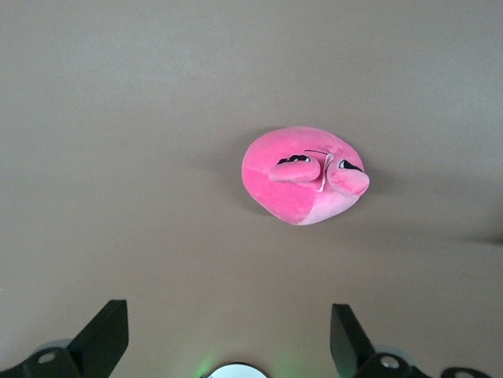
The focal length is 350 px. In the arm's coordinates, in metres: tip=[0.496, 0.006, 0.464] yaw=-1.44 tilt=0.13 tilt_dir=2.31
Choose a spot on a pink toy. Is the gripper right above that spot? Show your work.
Pink toy: at (303, 173)
Where the gripper would land: (269, 200)
Gap right in the picture ≈ 0.044 m
Gap up in the picture ≈ 0.045 m
Picture right, in the arm's axes = (cos(yaw), sin(yaw)) = (cos(-1.44), sin(-1.44)) = (0.130, -0.991)
Picture up, in the arm's axes = (-sin(yaw), cos(yaw)) = (0.991, 0.130)
Move = gap right × picture right + gap up × picture up = 0.044 × (0.130, -0.991) + 0.045 × (0.991, 0.130) = (0.050, -0.038) m
Goal = tip + move = (0.496, 0.006) + (0.050, -0.038) = (0.546, -0.032) m
Distance to move = √(0.050² + (-0.038)²) = 0.063 m
Lined up (within 0.02 m)? 0.063 ≥ 0.02, so no
